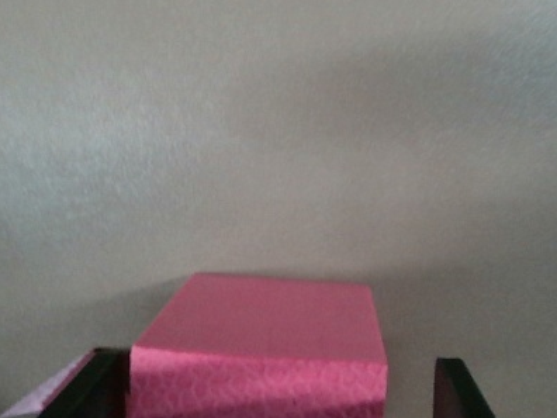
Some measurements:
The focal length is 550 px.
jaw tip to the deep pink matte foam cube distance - 4.1 centimeters
